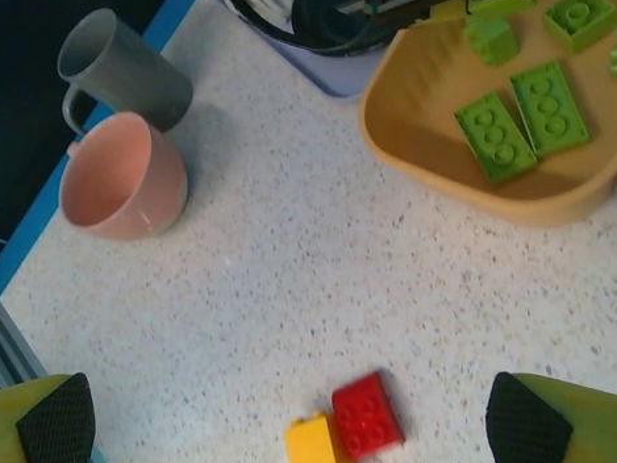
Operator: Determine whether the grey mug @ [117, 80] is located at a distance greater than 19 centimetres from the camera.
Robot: yes
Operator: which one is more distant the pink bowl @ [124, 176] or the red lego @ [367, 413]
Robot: pink bowl
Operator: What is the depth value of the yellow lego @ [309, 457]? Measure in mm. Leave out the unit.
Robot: 318
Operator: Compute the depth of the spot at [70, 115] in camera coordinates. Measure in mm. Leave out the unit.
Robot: 481
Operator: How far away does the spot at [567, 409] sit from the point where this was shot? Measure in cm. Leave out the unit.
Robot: 7.7
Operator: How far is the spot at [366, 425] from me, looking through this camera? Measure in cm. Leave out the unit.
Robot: 32.0
